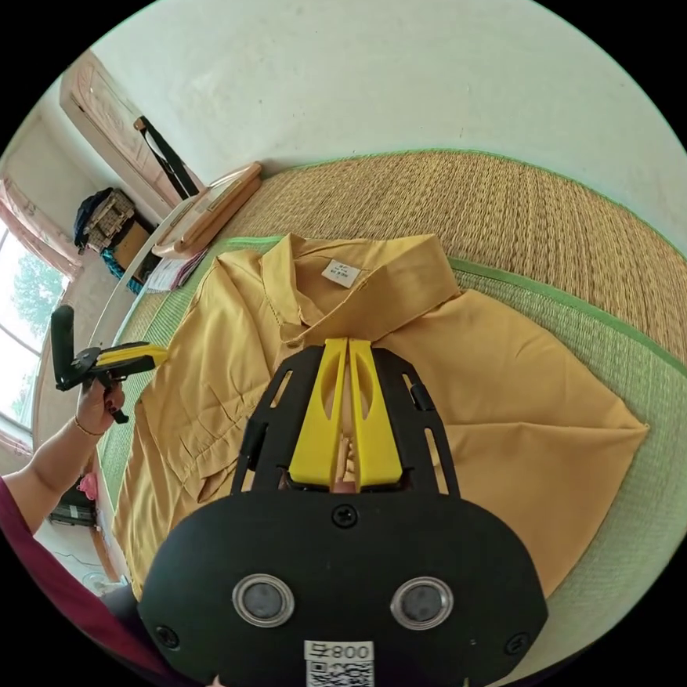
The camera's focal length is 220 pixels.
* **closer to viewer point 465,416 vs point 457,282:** point 465,416
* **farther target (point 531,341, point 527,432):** point 531,341
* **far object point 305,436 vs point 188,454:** point 188,454
